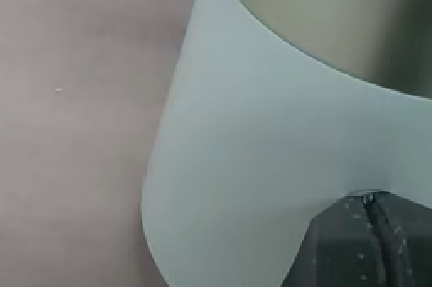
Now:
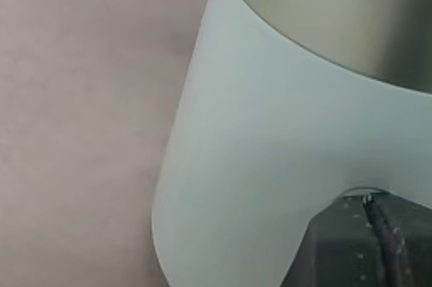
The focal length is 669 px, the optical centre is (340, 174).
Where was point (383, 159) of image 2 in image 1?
moved
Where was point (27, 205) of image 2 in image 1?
[95, 138]
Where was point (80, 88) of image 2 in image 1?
[133, 34]
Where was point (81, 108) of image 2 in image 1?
[136, 53]
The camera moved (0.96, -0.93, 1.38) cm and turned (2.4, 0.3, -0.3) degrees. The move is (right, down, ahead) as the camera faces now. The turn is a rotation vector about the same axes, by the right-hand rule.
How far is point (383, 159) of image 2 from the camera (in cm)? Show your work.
In image 1: it moved, so can't triangulate
Depth ≈ 9.8 cm
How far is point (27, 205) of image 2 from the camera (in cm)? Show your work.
In image 1: (95, 138)
Lens distortion: small
Without the rotation = (95, 138) rotated by (-2.4, -0.3, 0.3) degrees = (91, 165)
Parallax in x = 91 − 27 = 64 px
Pixels from centre = 91 − 340 = -249 px
Depth = (focal length × move right − pixels from centre × move ahead) ÷ parallax = (669 × 0.96 − (-249) × 1.38) ÷ 64 = (642.24 − (-343.62)) ÷ 64 = 985.86 ÷ 64 = 15.4 cm
